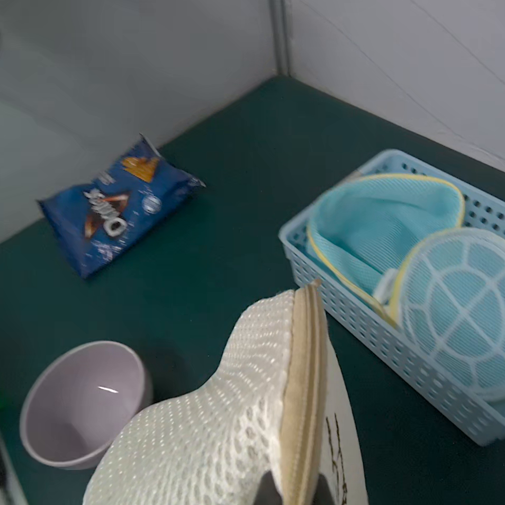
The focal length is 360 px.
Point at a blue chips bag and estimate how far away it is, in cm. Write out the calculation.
Location: (100, 215)
Opposite edges: (59, 242), (171, 165)
Apparent span = √((171 - 59)² + (242 - 165)²) = 136 px
Real span ≈ 20.2 cm
Distance from the camera = focal length · real span / apparent span = 360 · 20.2 / 136 = 53.5 cm
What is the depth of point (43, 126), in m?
0.578
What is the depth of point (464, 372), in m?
0.366
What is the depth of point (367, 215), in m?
0.445
